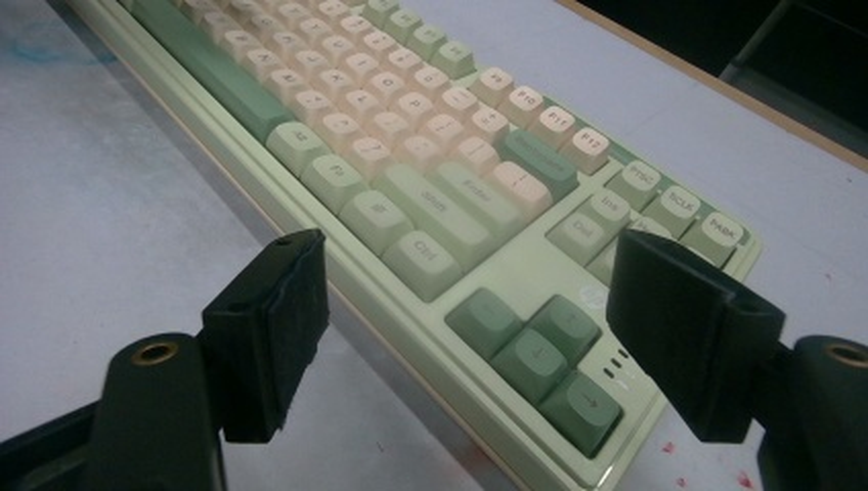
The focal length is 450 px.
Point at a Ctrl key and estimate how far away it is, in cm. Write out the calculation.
Pixel: (416, 258)
Edges: (398, 239), (446, 287)
Apparent span = sqrt((446 - 398)^2 + (287 - 239)^2) = 68 px
Actual span ≈ 2.2 cm
Distance = focal length * actual span / apparent span = 450 * 2.2 / 68 = 14.6 cm
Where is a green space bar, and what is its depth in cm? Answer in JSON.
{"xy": [248, 101], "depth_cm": 18.0}
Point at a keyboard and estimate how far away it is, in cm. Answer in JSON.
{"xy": [383, 140], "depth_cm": 18.6}
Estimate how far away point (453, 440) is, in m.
0.139
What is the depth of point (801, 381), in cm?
6.1
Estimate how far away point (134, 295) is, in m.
0.146
